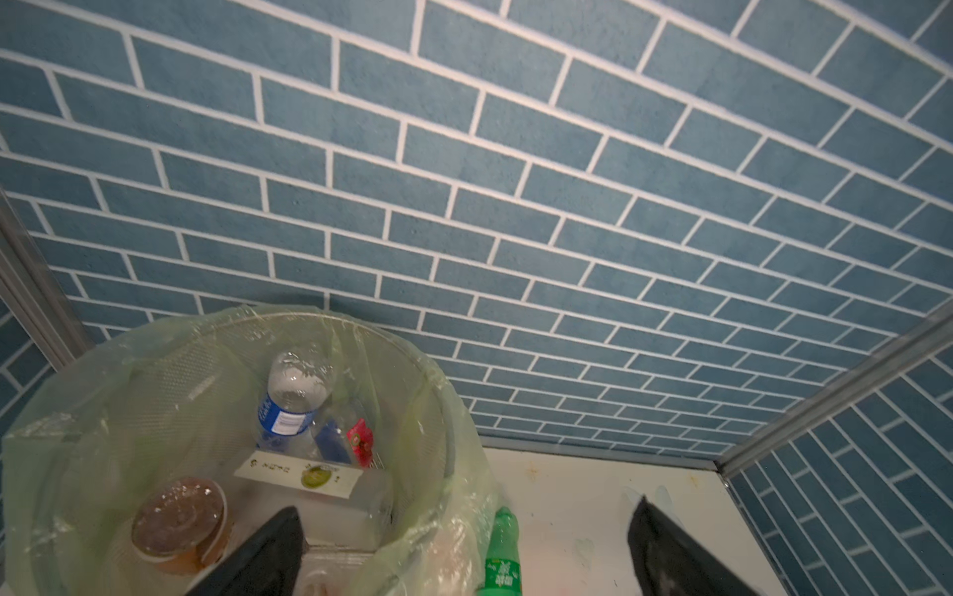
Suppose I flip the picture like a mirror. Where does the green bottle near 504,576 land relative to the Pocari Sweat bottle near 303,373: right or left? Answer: left
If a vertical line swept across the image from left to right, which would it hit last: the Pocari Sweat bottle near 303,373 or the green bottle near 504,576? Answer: the green bottle
